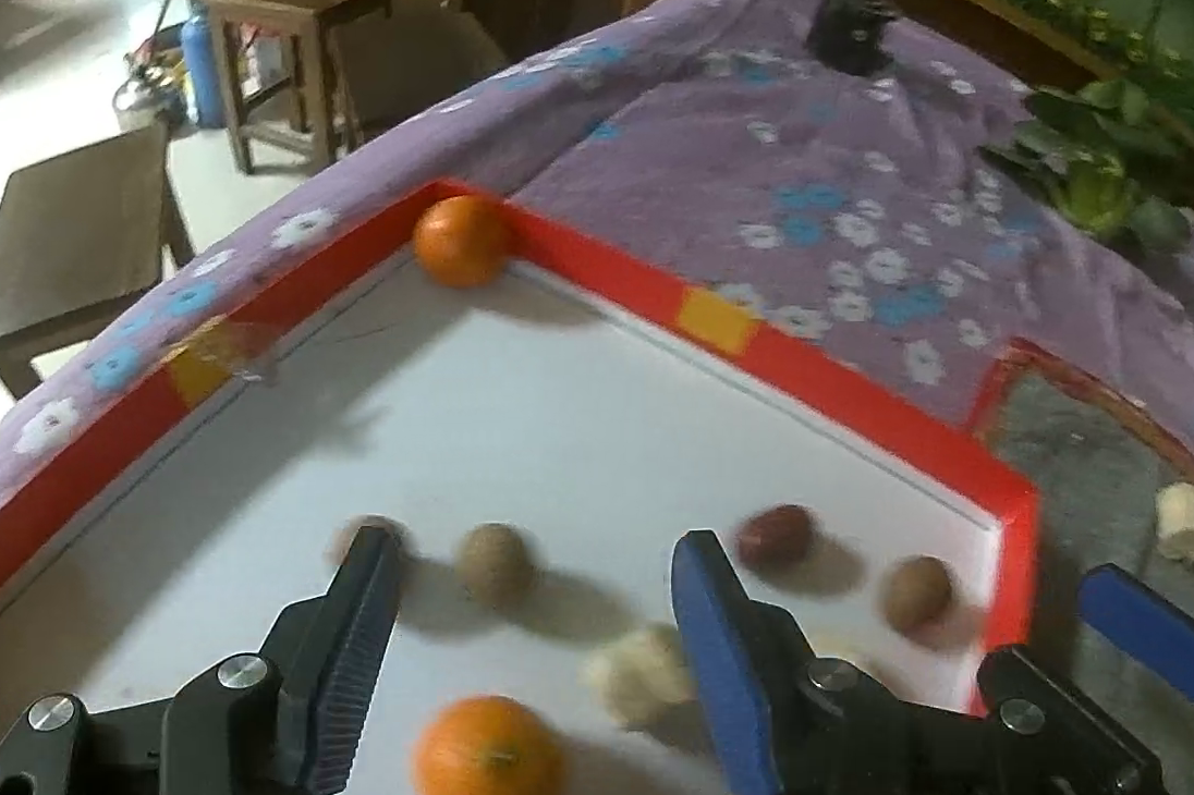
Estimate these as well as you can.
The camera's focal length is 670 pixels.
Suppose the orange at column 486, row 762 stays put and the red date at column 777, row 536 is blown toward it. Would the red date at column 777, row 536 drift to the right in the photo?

No.

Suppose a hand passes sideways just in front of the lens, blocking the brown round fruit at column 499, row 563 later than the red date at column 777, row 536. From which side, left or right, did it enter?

Right.

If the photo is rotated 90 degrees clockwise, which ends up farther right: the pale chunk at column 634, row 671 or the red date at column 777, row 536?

The red date.

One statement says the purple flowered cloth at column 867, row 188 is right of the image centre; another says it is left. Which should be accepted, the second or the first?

The first.

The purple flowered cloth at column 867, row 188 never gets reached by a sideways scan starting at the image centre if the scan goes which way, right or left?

Left.

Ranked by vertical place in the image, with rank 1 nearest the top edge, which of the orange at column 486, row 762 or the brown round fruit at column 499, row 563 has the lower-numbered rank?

The brown round fruit.

